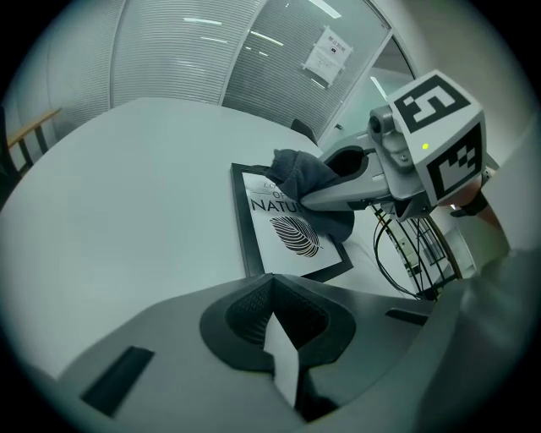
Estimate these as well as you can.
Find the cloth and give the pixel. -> (306, 177)
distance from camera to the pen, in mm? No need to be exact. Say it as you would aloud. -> not in the image
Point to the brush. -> can't see any brush
